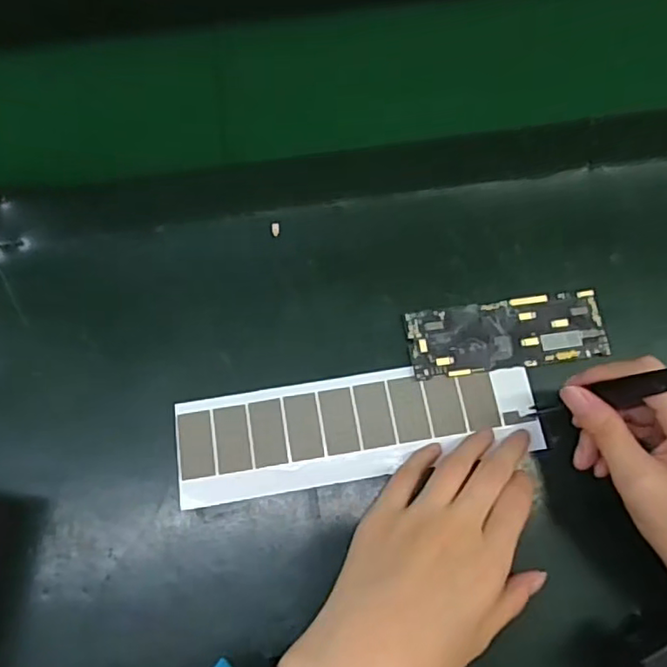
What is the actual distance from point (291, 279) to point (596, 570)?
0.252 meters

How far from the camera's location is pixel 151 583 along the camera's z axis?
342 millimetres

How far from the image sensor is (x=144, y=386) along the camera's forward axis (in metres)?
0.373

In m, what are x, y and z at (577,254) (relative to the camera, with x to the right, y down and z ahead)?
(0.164, -0.053, 0.404)

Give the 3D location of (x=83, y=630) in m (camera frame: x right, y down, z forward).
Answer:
(-0.139, 0.165, 0.333)

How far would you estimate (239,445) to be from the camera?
363mm

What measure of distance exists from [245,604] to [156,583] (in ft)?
0.172

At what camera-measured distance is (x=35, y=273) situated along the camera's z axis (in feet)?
1.293

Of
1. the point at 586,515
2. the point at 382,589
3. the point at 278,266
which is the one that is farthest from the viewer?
the point at 278,266

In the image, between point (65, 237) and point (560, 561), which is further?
point (65, 237)

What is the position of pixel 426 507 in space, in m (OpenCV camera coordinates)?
(0.047, 0.088, 0.306)

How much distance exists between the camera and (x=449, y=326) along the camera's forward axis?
0.384 metres

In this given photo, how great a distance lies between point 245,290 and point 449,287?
13.5cm

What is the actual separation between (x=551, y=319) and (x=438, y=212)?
0.344ft

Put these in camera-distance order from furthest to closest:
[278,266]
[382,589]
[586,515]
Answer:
[278,266]
[586,515]
[382,589]

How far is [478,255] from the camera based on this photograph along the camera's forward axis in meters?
0.403

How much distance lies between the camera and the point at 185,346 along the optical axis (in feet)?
1.252

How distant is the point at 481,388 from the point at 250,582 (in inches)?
7.05

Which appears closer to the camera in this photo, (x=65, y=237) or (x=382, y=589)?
(x=382, y=589)

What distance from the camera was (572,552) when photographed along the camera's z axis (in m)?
0.348

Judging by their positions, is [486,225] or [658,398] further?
[486,225]

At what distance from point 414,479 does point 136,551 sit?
166 mm

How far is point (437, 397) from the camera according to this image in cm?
37.2
